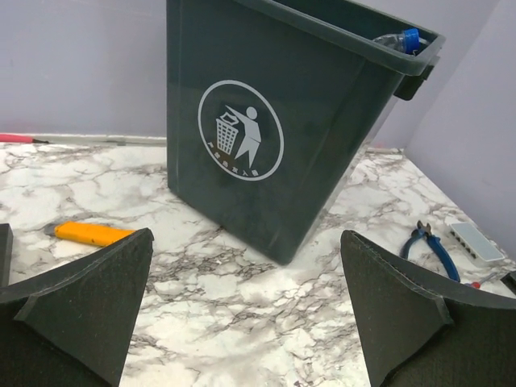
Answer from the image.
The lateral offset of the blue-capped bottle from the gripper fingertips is 21.4 centimeters to the right.
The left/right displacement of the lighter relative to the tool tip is 22.8 centimeters to the left.
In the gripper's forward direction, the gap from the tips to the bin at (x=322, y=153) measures 18.2 centimeters.
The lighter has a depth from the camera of 44.1 centimeters.
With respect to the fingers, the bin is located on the right.
